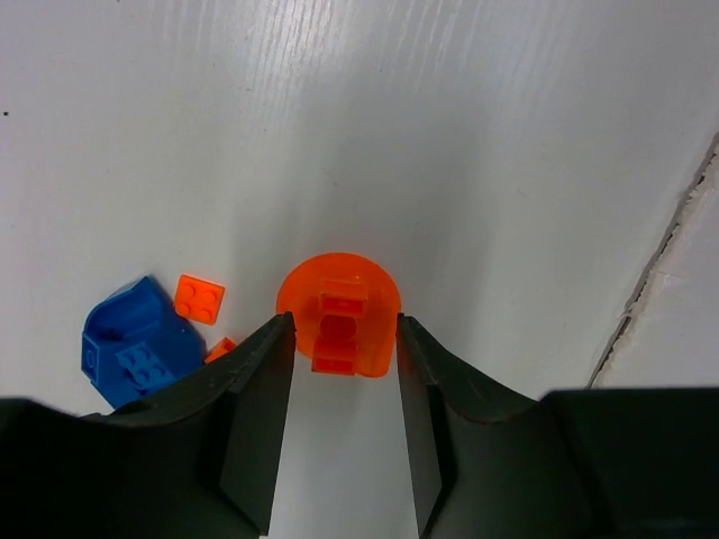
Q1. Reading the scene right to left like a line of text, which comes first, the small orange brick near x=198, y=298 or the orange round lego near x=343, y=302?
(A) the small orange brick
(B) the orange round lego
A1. (B)

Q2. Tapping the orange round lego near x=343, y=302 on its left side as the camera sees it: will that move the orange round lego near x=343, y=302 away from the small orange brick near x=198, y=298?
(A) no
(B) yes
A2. (B)

